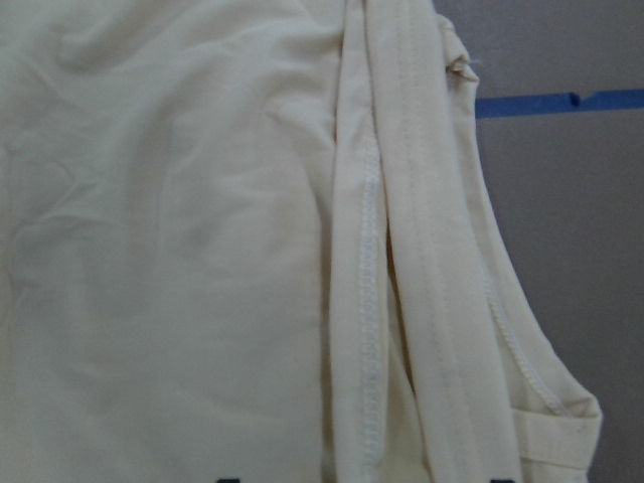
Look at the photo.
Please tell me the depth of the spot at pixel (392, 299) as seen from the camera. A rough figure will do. 8 inches.
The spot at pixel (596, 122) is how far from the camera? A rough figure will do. 9 inches.
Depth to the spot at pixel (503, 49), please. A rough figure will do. 9 inches.
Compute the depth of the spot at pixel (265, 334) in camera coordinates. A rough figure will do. 8 inches.
